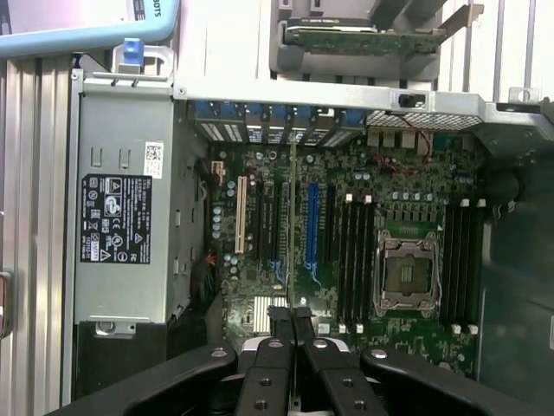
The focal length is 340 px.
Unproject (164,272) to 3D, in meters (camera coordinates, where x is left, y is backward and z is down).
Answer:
(0.081, -0.248, 0.044)

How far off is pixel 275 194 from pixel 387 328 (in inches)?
8.11

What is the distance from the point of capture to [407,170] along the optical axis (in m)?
0.398

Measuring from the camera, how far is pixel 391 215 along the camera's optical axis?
39.4cm

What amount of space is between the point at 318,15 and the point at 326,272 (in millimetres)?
296

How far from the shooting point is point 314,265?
0.386 m

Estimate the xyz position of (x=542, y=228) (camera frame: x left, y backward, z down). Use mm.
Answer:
(-251, -317, 15)

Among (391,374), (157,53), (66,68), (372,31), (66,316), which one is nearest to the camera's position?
(391,374)

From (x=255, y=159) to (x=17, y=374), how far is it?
38.6 cm

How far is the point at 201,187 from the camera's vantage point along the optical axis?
0.342 meters

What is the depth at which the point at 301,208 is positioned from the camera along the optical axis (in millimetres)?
395

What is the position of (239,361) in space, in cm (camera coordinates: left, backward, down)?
(1.1, -10.3, 4.5)

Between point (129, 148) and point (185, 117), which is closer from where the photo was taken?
point (129, 148)

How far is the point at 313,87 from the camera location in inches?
9.56

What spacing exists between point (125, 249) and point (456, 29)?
34.6cm

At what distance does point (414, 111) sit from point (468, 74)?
24.2 centimetres

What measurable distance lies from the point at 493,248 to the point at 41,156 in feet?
1.778

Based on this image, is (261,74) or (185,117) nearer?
(185,117)

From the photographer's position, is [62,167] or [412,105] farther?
[62,167]

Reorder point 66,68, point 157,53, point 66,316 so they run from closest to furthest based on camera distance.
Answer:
point 66,316, point 157,53, point 66,68

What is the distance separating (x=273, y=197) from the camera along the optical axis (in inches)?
15.38

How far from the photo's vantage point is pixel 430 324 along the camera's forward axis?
404 millimetres

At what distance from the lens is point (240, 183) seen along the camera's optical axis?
377 millimetres
